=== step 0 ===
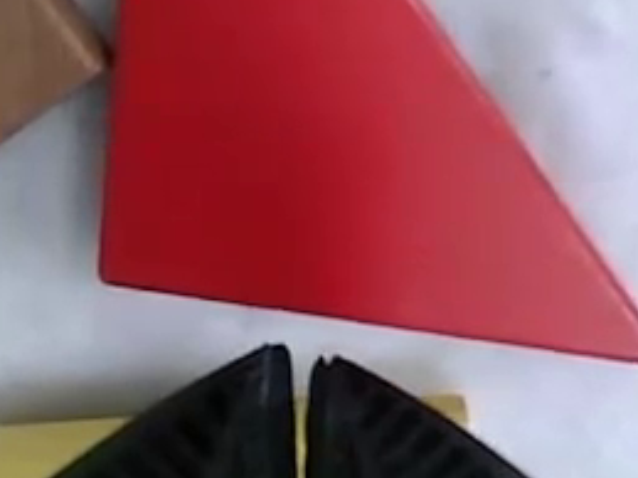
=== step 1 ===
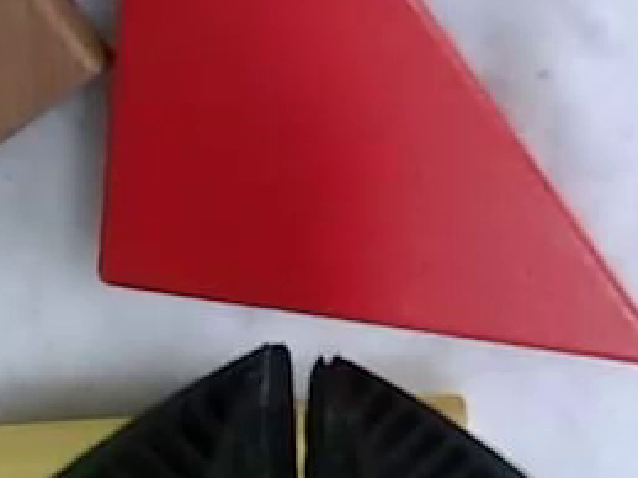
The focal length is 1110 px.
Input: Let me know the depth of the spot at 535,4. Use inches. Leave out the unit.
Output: 4.7
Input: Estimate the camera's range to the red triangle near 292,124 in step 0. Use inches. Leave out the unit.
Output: 4.7
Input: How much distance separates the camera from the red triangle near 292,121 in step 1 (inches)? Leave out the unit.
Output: 4.6
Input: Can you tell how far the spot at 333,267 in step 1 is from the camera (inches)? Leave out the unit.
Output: 4.9
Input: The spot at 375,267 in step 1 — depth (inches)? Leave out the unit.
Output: 4.9
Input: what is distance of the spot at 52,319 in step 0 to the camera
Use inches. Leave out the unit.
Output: 5.4
